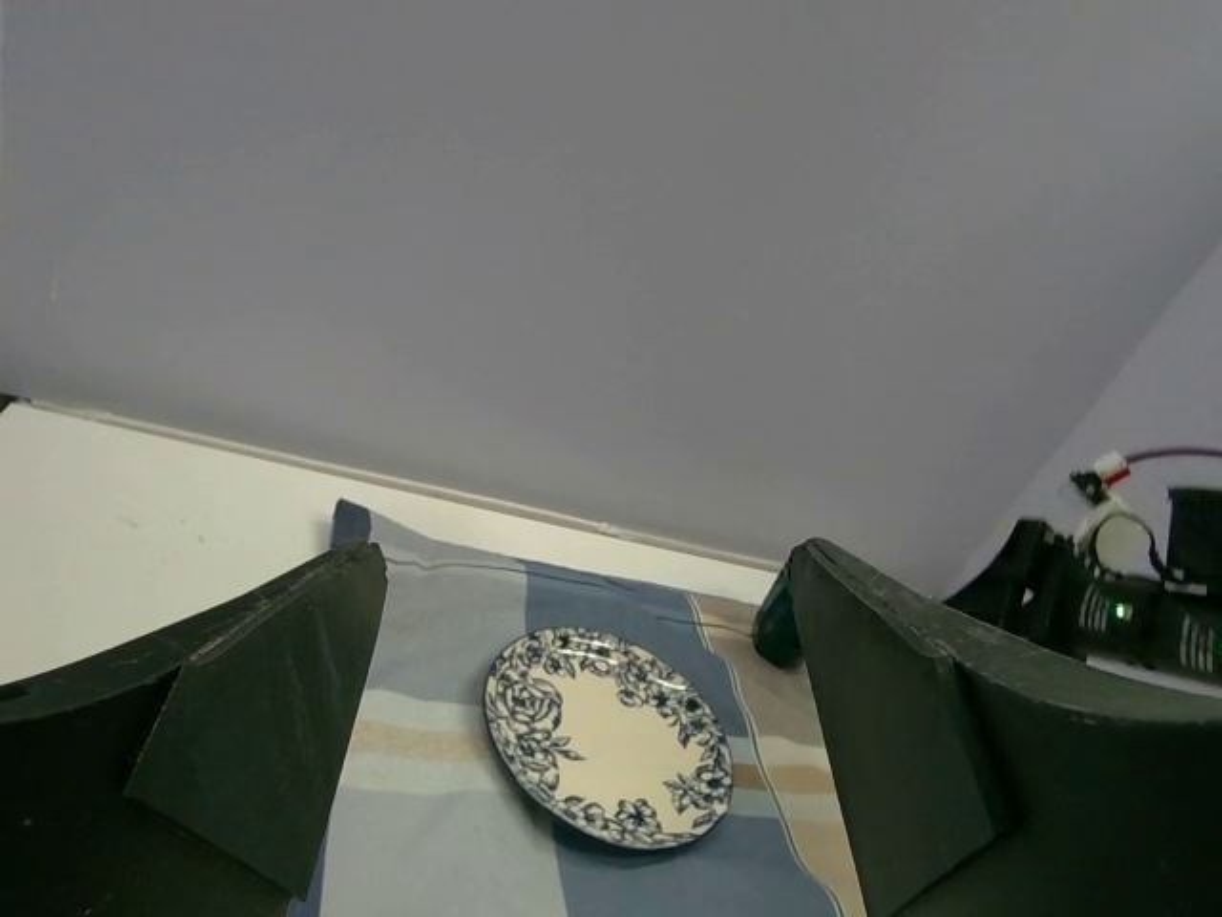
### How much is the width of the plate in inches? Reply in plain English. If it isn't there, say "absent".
Maybe 8.4 inches.

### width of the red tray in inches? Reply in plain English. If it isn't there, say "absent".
absent

